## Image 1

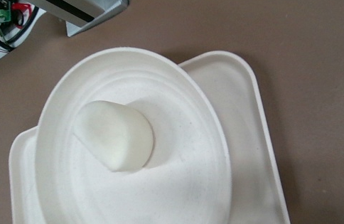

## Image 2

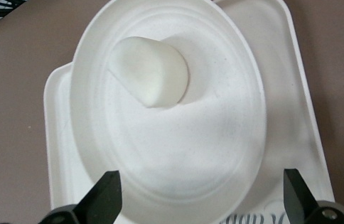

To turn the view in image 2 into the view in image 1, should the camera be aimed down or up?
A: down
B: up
B
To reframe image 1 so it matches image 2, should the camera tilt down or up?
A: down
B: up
A
